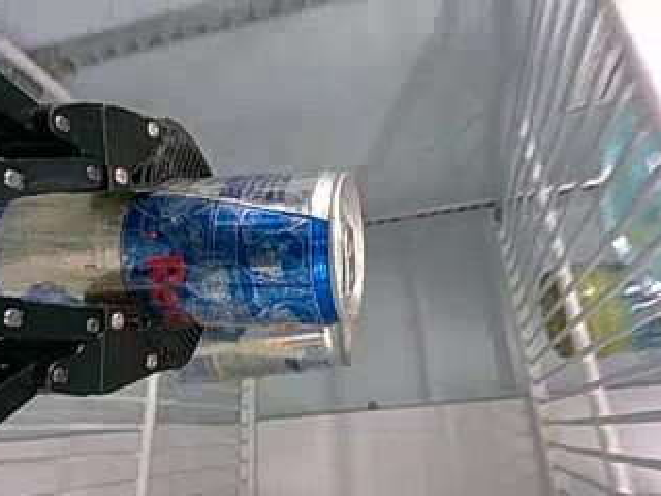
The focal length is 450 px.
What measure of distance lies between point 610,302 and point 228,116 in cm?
27.9

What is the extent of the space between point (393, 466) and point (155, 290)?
0.346m

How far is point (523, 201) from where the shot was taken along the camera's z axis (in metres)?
0.341

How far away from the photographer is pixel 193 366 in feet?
1.065

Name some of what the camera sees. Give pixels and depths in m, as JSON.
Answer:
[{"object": "silver can", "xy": [277, 350], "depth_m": 0.309}]

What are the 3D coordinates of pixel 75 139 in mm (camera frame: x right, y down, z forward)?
(-68, -29, 122)

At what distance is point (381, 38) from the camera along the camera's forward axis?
0.260 meters

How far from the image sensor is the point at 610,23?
13.4 centimetres

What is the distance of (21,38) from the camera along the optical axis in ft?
0.817

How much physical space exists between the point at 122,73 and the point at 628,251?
28.6 cm

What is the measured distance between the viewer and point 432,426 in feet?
1.360

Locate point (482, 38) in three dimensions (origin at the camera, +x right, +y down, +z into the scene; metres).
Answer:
(0.091, -0.125, 0.261)

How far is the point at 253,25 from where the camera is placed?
0.816ft

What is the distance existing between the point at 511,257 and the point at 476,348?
9.9cm

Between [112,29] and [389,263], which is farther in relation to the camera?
[389,263]

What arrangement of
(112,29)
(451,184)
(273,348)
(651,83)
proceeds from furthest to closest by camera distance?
(451,184) → (273,348) → (112,29) → (651,83)

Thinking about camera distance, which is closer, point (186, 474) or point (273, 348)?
point (273, 348)

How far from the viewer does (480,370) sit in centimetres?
43.8
